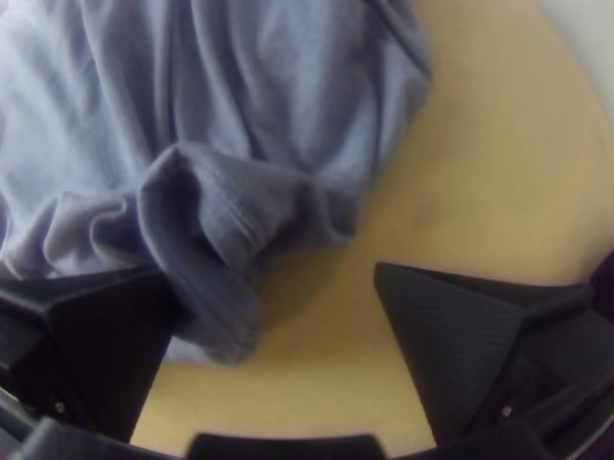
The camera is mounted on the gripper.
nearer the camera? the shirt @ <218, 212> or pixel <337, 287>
the shirt @ <218, 212>
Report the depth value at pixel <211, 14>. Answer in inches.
4.5 inches
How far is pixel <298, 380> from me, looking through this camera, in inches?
5.8 inches
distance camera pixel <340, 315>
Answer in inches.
5.8 inches
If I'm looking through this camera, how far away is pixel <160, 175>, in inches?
3.6 inches
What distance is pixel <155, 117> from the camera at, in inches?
4.3 inches
